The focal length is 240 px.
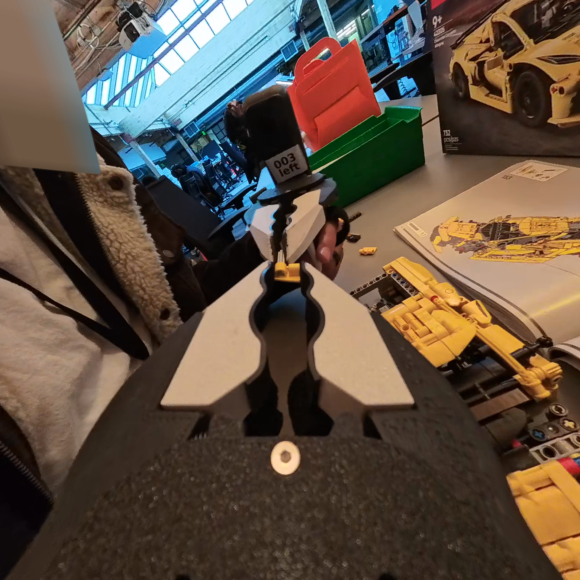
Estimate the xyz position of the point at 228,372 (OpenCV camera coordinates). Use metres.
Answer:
(-0.018, 0.024, 0.072)

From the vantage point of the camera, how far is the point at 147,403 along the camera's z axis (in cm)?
6.4

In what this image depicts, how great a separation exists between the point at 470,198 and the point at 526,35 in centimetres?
17.8

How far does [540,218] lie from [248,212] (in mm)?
313

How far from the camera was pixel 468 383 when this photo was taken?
0.520 ft

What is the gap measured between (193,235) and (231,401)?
119.8 centimetres

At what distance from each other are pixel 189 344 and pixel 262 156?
0.766ft

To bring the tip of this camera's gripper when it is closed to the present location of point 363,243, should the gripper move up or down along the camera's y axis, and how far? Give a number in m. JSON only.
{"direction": "up", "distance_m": 0.064}

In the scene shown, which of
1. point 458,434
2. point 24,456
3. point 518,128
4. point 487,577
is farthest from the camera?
point 518,128

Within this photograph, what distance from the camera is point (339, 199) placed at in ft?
1.781

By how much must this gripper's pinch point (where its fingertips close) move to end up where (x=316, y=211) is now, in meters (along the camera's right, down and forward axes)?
(0.021, -0.045, 0.035)

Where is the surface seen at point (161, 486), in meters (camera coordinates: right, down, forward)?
(-0.024, 0.037, 0.046)

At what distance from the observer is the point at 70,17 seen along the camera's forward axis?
323.6 cm

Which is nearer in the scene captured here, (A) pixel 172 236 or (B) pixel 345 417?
(B) pixel 345 417

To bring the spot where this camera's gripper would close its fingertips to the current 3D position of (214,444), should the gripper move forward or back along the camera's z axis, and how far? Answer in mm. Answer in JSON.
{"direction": "back", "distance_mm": 101}

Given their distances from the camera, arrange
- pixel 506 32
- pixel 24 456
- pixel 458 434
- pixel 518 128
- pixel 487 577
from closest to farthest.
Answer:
pixel 487 577 → pixel 458 434 → pixel 24 456 → pixel 506 32 → pixel 518 128

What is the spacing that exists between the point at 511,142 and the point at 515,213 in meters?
0.161

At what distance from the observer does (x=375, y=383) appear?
68 mm

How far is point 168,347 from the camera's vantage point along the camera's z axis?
0.080 metres

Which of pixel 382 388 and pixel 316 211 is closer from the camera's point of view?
pixel 382 388

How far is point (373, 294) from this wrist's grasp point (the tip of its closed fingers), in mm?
201

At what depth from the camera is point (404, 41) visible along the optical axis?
3.050m

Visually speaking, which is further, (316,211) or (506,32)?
(506,32)

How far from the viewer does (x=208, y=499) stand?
0.144 ft

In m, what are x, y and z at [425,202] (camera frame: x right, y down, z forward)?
(0.226, -0.146, 0.405)

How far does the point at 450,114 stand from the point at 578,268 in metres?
0.381

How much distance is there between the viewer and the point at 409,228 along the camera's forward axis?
0.367m
